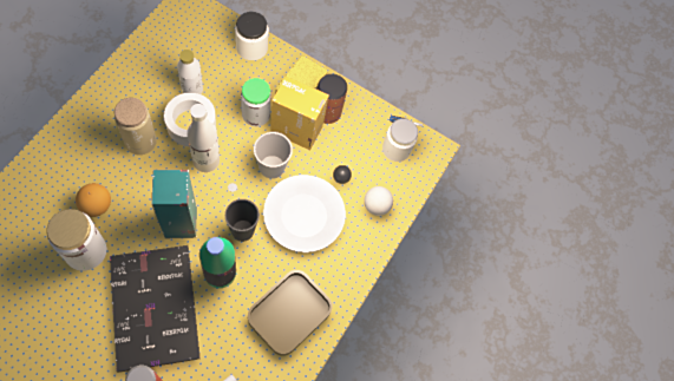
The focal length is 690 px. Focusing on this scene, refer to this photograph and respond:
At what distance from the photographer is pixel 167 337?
135.5 cm

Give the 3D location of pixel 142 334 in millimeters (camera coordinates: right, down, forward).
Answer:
(-385, 284, 1352)

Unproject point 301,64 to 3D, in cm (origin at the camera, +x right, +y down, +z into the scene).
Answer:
(-8.4, -29.9, 161.1)

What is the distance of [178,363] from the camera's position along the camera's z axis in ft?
4.440

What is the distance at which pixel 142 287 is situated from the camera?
1387 millimetres

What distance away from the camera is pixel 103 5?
7.955 feet

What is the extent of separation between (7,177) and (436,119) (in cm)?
142.8

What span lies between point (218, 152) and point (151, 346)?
0.427m

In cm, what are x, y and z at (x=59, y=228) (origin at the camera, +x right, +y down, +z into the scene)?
(-52.0, 7.1, 127.5)

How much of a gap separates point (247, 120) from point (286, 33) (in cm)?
100.4

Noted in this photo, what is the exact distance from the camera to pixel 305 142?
153.0 cm

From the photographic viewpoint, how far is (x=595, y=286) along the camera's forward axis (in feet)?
7.308

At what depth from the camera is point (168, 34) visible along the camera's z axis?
1632mm

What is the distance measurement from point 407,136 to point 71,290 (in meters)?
0.771

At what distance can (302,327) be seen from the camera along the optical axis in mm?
1404

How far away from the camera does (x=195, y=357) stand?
1347 mm
